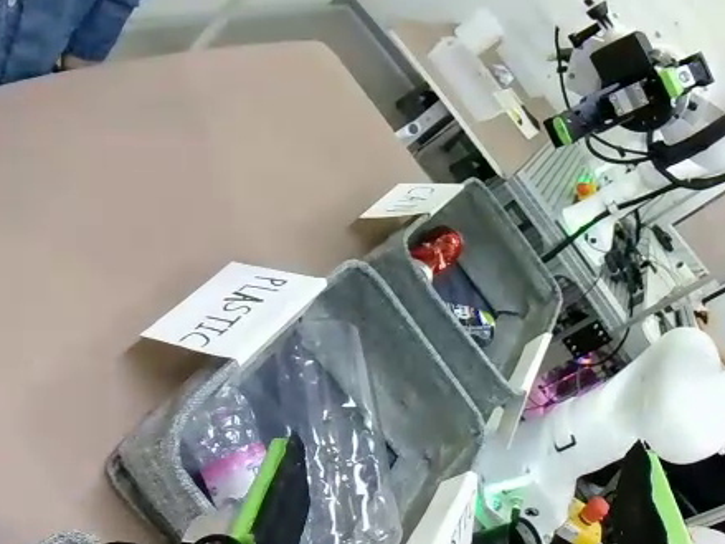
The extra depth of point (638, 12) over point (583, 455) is 1686 mm.
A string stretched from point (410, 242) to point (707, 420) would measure 454 mm.
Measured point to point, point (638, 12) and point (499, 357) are 2447 mm apart.
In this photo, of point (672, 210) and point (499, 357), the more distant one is point (672, 210).
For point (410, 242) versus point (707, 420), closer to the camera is point (707, 420).
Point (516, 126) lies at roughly 2055 mm from the camera.
